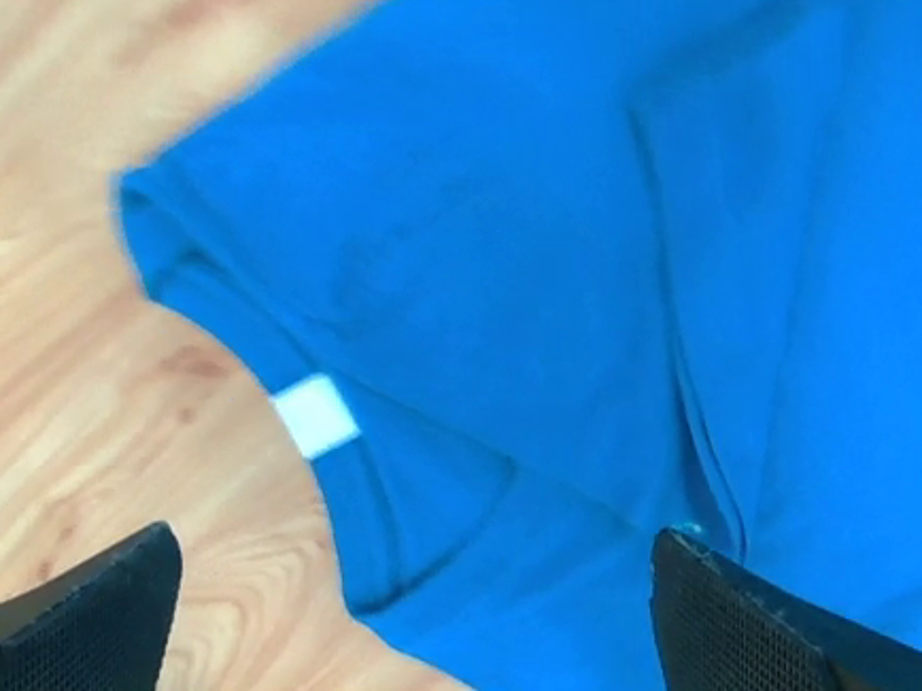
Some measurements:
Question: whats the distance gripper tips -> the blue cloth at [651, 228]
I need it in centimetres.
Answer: roughly 17.5 cm

